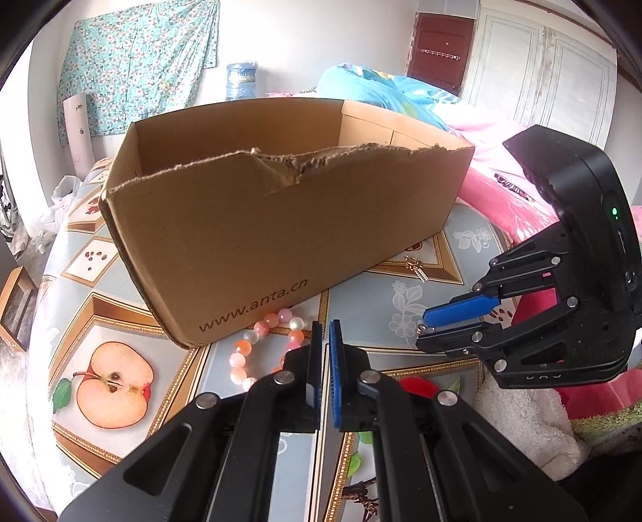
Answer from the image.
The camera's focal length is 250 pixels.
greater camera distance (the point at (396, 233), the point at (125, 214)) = point at (396, 233)
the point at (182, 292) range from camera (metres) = 0.103
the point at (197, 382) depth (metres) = 0.124
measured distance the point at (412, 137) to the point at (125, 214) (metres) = 0.295
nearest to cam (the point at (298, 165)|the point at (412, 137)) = point at (298, 165)
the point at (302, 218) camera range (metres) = 0.121
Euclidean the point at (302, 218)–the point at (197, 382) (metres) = 0.114
